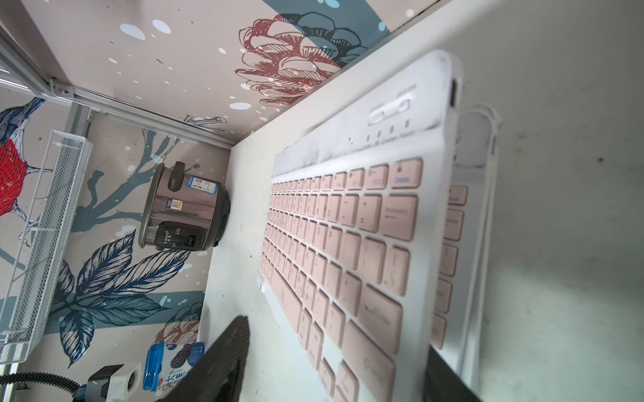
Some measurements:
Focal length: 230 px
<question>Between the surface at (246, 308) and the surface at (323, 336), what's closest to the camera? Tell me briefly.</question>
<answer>The surface at (323, 336) is closest.</answer>
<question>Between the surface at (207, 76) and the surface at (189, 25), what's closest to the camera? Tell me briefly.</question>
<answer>The surface at (189, 25) is closest.</answer>
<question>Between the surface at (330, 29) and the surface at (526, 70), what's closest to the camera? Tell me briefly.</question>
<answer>The surface at (526, 70) is closest.</answer>
